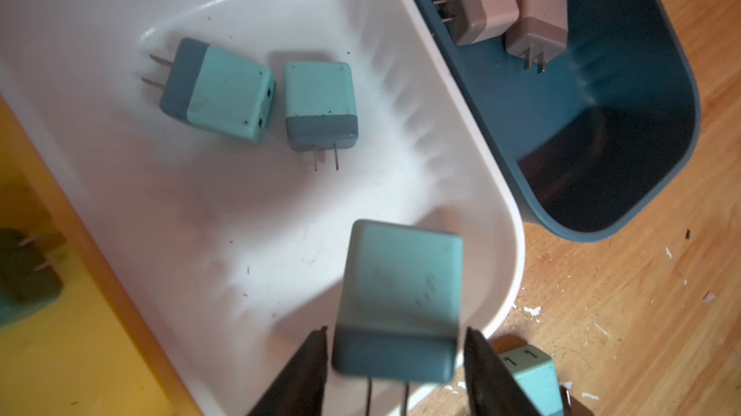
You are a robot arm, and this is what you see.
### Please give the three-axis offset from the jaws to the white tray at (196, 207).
Shift 116 mm to the left, 5 mm up and 78 mm forward.

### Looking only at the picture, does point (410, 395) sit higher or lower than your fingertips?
Point (410, 395) is lower in the picture.

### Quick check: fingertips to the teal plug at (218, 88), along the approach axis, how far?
Around 92 mm forward.

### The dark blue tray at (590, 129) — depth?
About 245 mm from the camera.

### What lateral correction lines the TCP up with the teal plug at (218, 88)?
It comes to 94 mm to the left.

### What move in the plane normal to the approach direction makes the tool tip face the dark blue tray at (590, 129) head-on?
That's 176 mm to the right and 22 mm up.

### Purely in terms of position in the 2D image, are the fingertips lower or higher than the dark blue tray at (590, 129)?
The fingertips are lower in the 2D image.

